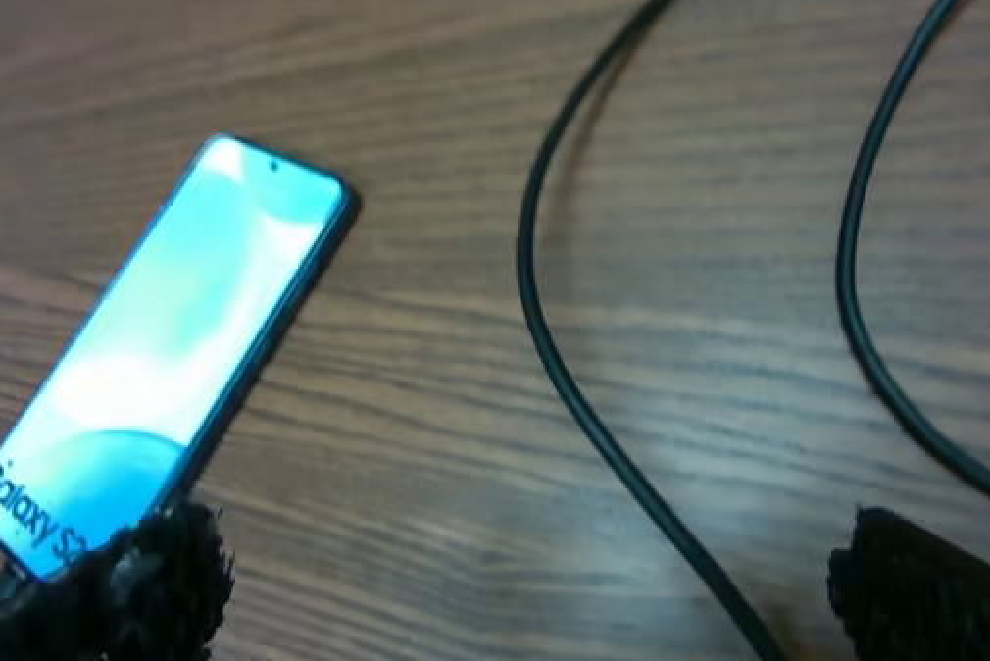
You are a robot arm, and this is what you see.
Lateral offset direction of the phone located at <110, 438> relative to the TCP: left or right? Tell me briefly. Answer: Left, judging by the image.
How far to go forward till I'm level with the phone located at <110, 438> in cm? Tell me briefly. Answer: About 9.9 cm along the axis.
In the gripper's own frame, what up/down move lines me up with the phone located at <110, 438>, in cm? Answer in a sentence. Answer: Go 5.6 cm down.
